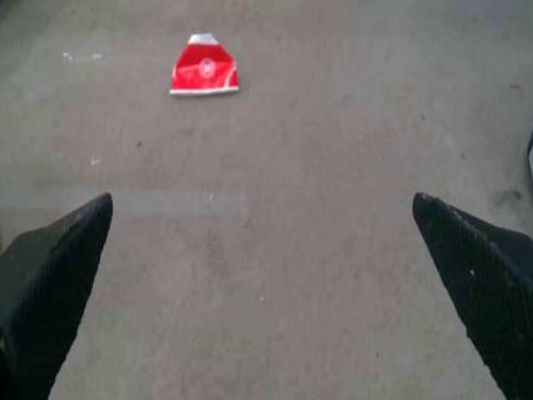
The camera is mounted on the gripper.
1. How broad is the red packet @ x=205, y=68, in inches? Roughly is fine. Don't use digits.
six inches
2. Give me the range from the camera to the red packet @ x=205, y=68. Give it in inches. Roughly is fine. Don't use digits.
thirty-two inches
